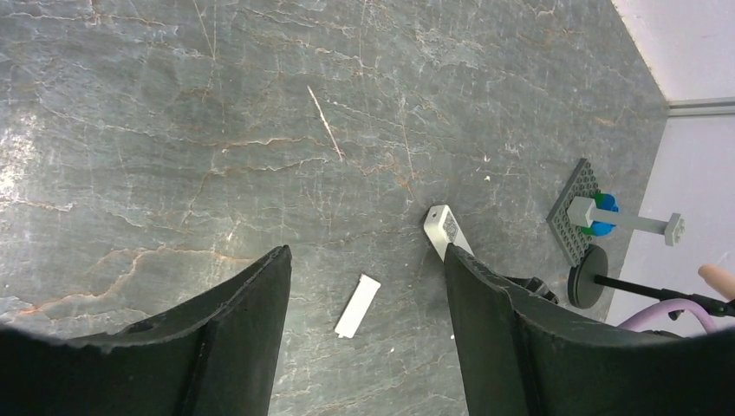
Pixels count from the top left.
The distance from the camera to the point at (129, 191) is 24.8 centimeters.
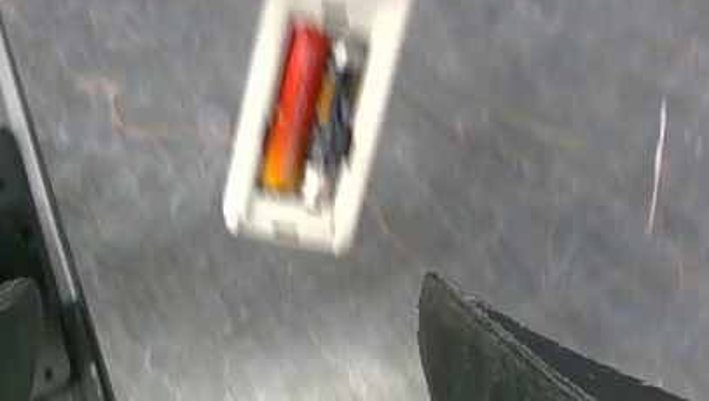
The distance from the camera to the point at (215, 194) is 44.9 centimeters.
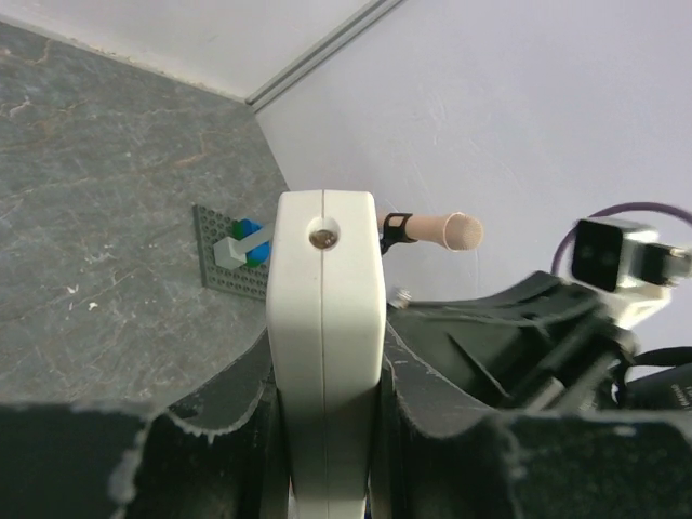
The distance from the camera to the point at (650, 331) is 73.2 centimeters.
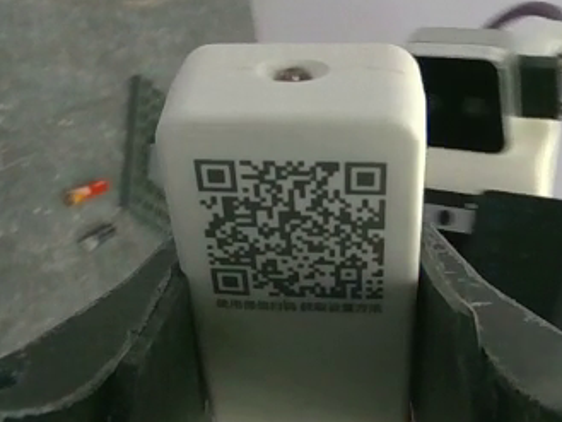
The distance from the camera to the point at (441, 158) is 27.6 centimeters.
